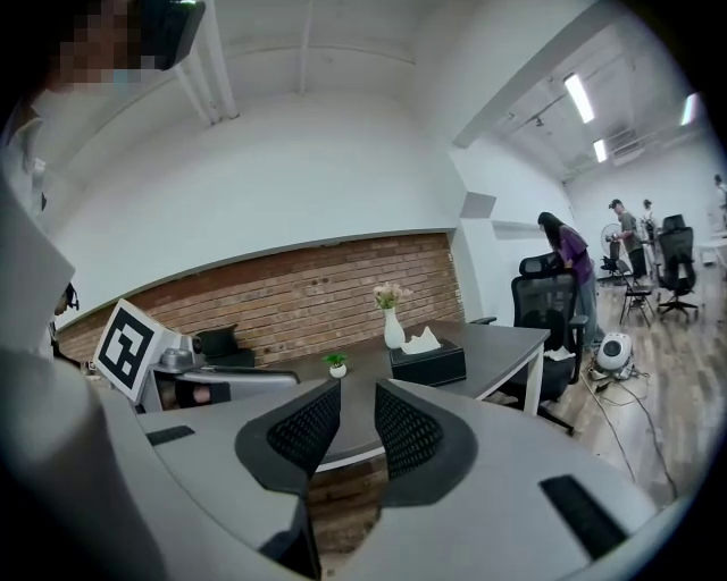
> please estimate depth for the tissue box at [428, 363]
41.6 cm
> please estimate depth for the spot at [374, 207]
103.1 cm
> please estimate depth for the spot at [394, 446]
7.8 cm
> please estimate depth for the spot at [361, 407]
40.3 cm
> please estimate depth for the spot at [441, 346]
45.8 cm
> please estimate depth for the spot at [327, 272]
106.3 cm
